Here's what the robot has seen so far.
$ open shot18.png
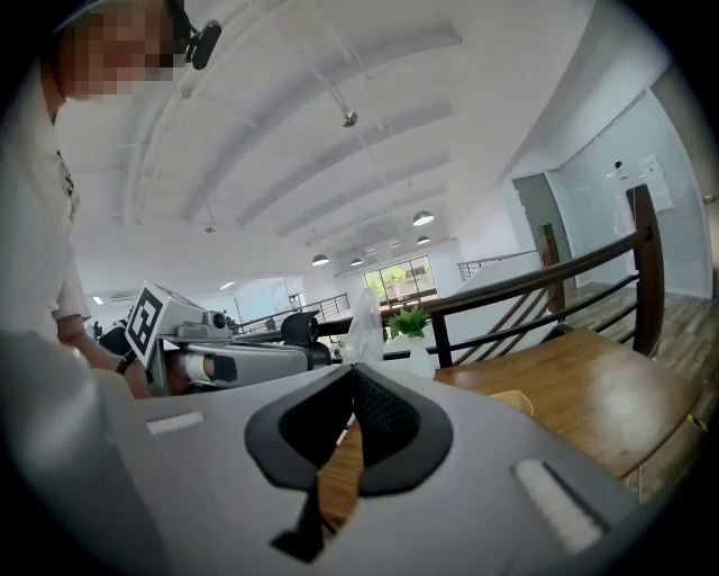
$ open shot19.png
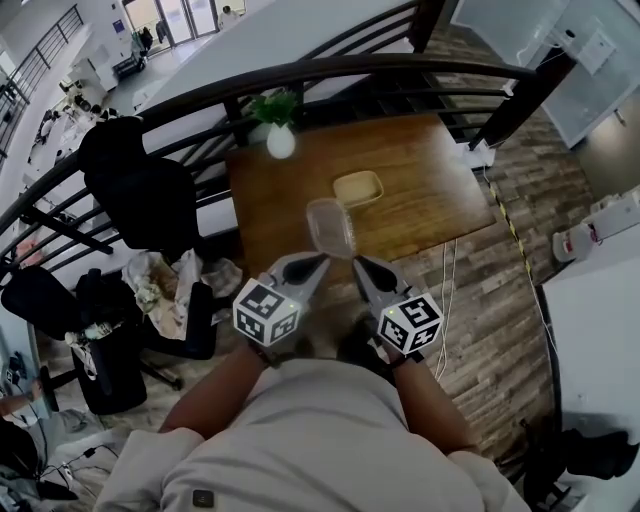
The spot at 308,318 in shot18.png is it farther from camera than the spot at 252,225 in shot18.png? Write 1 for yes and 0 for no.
0

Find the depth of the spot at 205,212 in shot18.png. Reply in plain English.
The spot at 205,212 in shot18.png is at a depth of 3.02 metres.

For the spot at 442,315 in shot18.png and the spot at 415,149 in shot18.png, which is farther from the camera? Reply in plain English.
Given the spot at 442,315 in shot18.png and the spot at 415,149 in shot18.png, the farther one from the lens is the spot at 415,149 in shot18.png.

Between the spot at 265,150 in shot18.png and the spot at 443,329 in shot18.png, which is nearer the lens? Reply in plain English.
Weighing the spot at 443,329 in shot18.png against the spot at 265,150 in shot18.png for camera distance, the nearer is the spot at 443,329 in shot18.png.

